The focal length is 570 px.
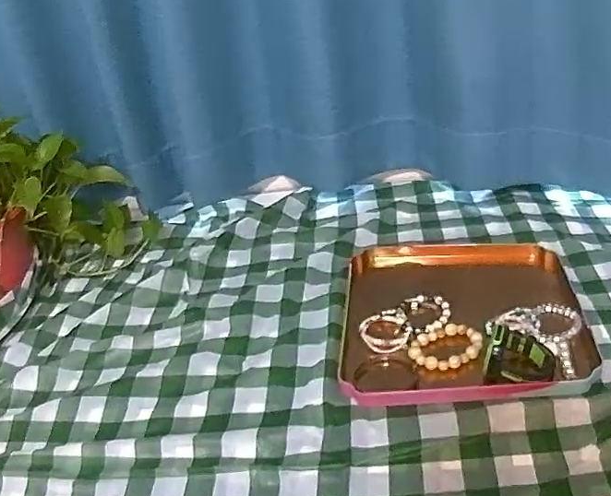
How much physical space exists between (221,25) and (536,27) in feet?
1.42

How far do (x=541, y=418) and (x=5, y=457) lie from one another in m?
0.54

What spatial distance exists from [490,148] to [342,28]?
26.9cm

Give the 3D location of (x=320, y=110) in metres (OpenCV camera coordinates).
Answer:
(0.017, -0.201, 0.807)

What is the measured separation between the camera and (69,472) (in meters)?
0.48

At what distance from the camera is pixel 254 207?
0.86 meters

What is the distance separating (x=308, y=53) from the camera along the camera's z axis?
771 mm

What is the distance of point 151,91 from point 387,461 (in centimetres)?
66.0

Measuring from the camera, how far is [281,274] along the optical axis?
0.71 metres

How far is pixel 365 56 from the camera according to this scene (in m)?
0.80

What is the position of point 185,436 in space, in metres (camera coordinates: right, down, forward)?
(-0.113, 0.168, 0.494)

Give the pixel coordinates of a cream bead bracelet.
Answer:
(445,348)

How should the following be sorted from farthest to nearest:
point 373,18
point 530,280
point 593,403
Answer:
1. point 373,18
2. point 530,280
3. point 593,403

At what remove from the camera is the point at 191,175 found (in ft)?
2.87

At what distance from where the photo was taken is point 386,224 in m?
0.79

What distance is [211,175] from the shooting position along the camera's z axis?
881mm

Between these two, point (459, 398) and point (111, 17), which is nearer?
point (459, 398)

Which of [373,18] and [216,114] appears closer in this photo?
[373,18]
